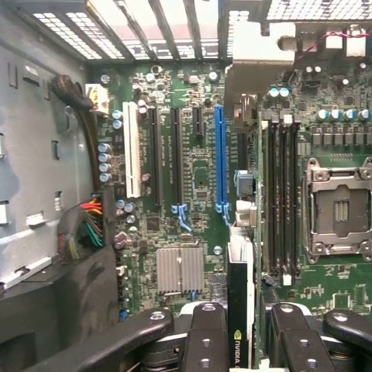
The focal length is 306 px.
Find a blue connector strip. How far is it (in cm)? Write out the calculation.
Pixel: (221, 159)
Endpoints: (220, 105), (223, 218)
Size in pixels = √((223 − 220)² + (218 − 105)²) = 113 px
Physical size ≈ 10.4 cm
Distance from the camera = focal length × physical size ÷ size in pixels = 306 × 10.4 ÷ 113 = 28.2 cm
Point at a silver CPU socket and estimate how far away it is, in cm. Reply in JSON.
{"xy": [342, 207], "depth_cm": 29.4}
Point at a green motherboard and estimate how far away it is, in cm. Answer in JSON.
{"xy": [194, 116], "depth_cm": 28.3}
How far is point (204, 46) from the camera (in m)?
0.249
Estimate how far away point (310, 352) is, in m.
0.078
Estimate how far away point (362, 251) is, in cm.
29.6
